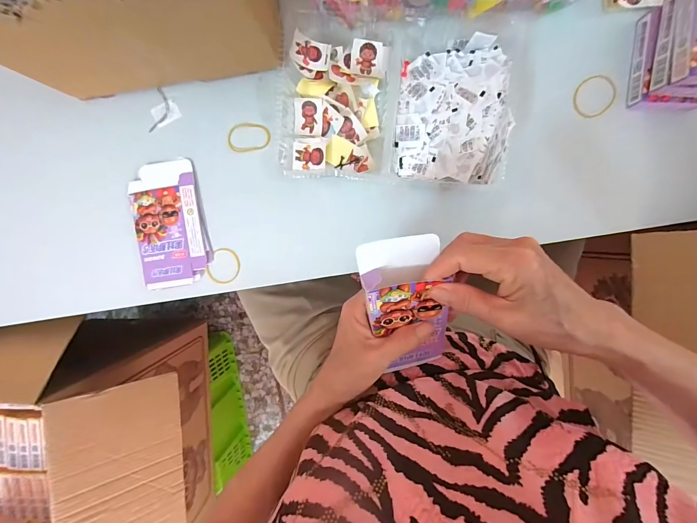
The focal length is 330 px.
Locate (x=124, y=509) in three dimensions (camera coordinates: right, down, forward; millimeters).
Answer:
(-361, 399, 538)

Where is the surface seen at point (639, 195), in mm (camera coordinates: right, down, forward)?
(330, -75, 379)

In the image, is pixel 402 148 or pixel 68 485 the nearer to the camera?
pixel 402 148

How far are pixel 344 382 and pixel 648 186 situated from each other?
1.309ft

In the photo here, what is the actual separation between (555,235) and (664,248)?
0.372 ft

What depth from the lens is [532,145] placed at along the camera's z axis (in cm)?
37.0

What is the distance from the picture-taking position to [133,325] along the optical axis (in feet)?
3.493

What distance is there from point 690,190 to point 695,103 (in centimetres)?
9.0

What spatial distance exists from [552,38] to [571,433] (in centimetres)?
38.9

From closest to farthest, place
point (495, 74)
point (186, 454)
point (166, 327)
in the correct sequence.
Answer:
point (495, 74)
point (186, 454)
point (166, 327)

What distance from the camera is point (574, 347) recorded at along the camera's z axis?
228 mm

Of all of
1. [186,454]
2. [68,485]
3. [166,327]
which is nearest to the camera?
[68,485]

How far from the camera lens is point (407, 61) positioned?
0.368 meters

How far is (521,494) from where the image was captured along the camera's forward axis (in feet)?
0.658

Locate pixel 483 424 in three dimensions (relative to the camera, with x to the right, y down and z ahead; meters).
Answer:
(0.102, 0.123, 0.252)

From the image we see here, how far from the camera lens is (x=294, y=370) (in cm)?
50.8

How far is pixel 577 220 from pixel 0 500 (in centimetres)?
96.4

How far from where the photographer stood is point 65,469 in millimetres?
480

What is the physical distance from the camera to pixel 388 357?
0.279m

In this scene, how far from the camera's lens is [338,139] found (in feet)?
1.220

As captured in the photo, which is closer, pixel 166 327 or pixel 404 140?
pixel 404 140

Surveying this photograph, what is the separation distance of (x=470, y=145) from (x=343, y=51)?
0.569 ft

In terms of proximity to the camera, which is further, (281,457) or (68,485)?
(68,485)
